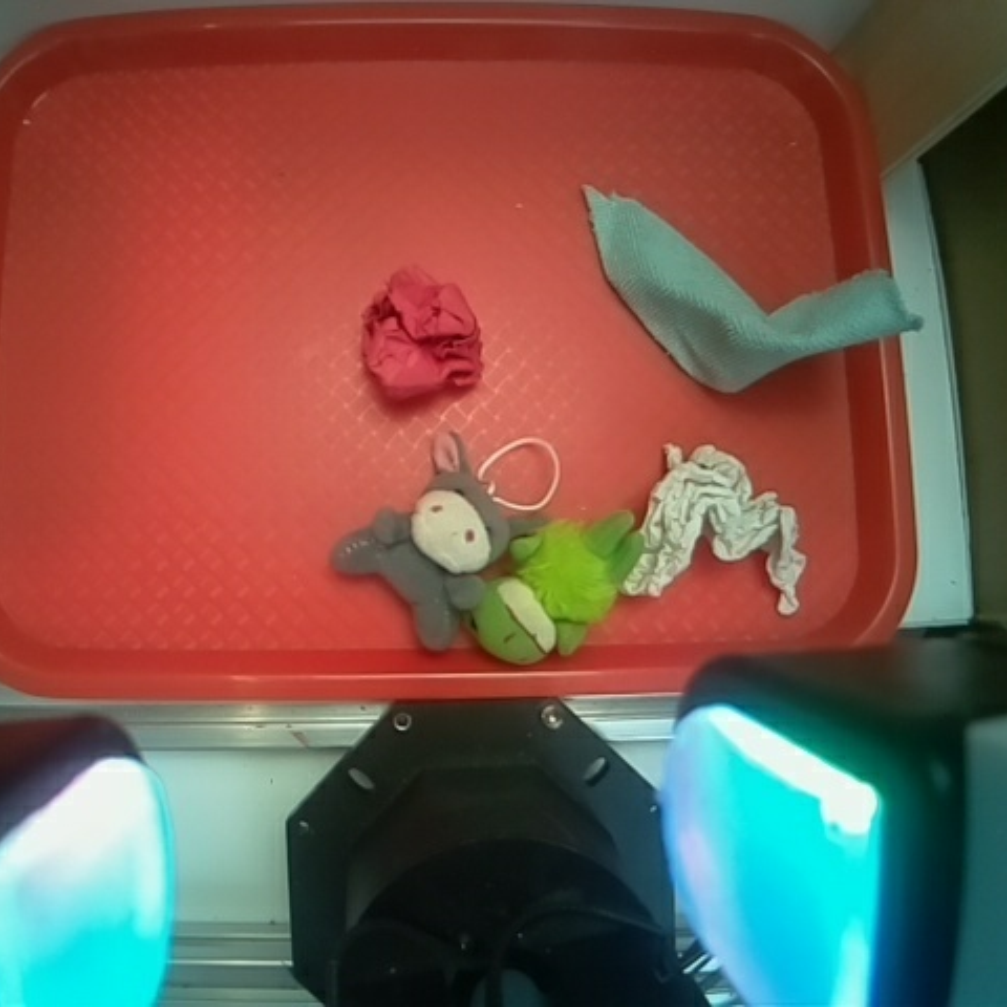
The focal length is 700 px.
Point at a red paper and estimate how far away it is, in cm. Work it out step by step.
Location: (424, 334)
Opposite edges: (403, 269), (432, 393)
Size in pixels = √((432 - 403)² + (393 - 269)²) = 127 px
Physical size ≈ 4.8 cm
Depth = focal length · physical size / size in pixels = 700 · 4.8 / 127 = 26.5 cm
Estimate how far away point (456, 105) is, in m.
0.31
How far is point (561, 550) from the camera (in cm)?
26.4
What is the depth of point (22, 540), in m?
0.29
